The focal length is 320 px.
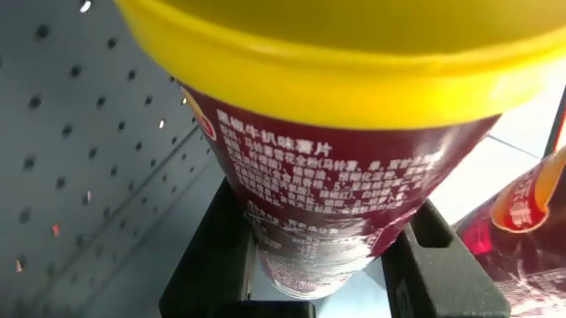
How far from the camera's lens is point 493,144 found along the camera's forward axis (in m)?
0.328

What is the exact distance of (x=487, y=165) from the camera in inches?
12.31

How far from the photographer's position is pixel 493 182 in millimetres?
302

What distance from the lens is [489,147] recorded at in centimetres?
32.5

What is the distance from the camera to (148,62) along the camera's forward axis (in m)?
0.210

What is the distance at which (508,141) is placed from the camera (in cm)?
32.8
